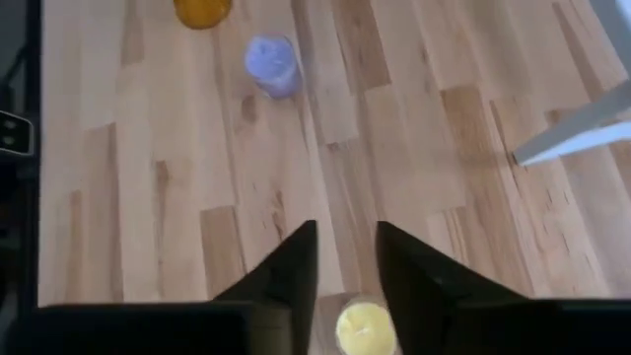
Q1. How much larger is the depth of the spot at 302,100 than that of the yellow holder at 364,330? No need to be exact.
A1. about 8 cm

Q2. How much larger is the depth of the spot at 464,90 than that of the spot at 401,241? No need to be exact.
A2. about 24 cm

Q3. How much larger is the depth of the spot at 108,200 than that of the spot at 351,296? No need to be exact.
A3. about 5 cm

